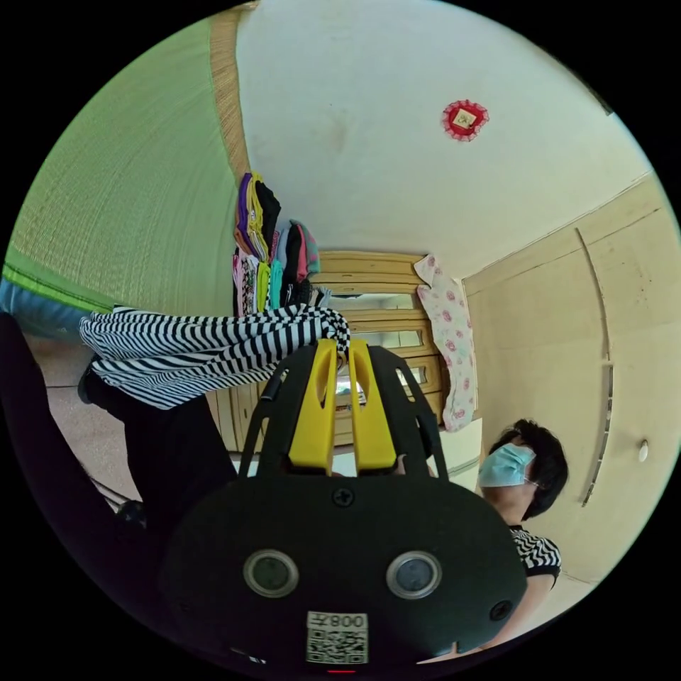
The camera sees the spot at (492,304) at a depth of 2704 millimeters.
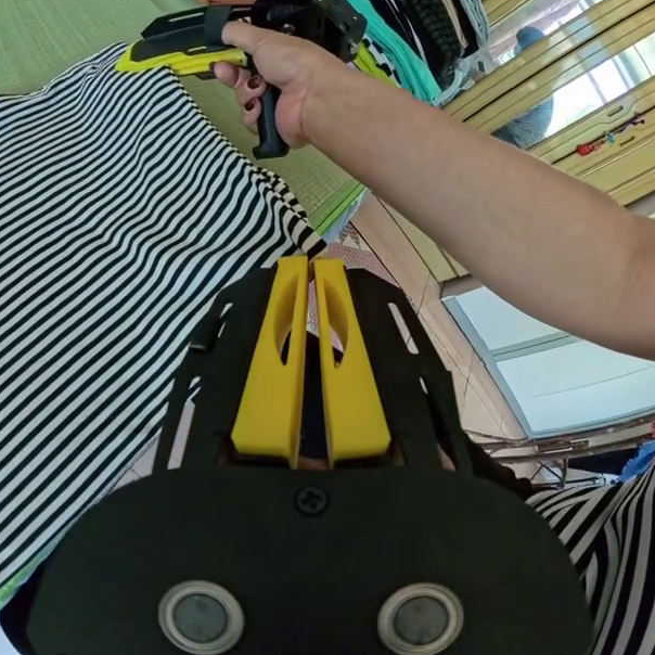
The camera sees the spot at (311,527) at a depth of 51 millimeters.
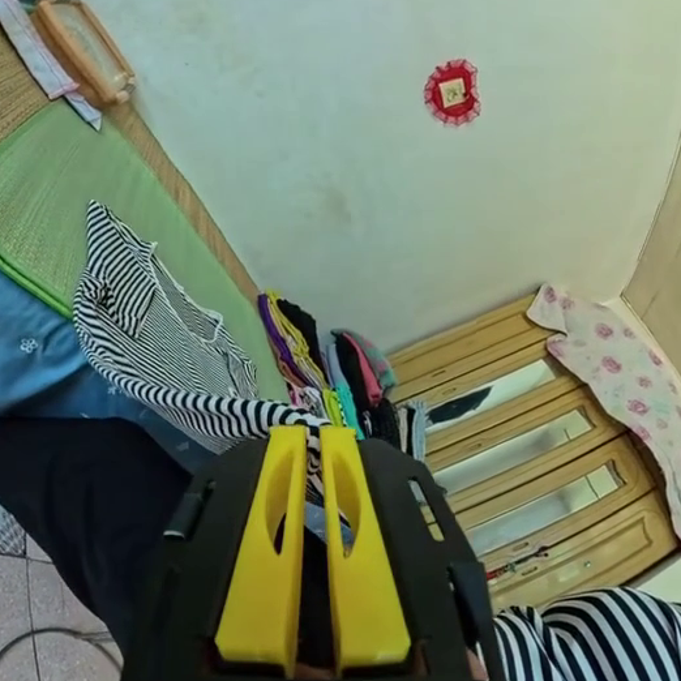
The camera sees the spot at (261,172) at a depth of 1807 millimeters.
